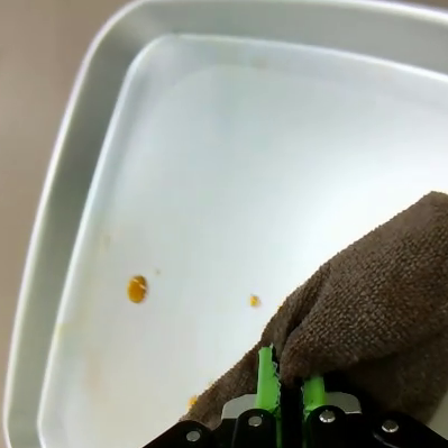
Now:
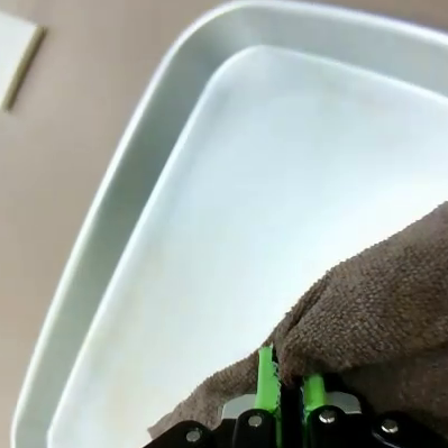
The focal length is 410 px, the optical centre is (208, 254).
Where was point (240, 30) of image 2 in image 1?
[147, 25]
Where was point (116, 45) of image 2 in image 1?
[49, 56]
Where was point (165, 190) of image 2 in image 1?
[102, 178]
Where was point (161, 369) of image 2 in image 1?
[119, 339]
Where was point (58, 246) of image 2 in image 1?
[22, 247]
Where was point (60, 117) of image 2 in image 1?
[9, 130]
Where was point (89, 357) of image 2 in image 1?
[60, 342]
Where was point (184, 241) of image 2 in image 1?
[123, 221]
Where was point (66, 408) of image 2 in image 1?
[49, 394]
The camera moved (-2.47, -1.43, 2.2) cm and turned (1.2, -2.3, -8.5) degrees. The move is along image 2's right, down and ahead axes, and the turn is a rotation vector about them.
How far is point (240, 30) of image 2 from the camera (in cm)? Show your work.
Match in image 1: (147, 25)
Lens distortion: too large to triangulate
Depth by eye ≈ 19.5 cm
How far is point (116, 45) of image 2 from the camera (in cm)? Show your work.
Match in image 1: (49, 56)
Lens distortion: too large to triangulate
Depth by eye ≈ 28.9 cm
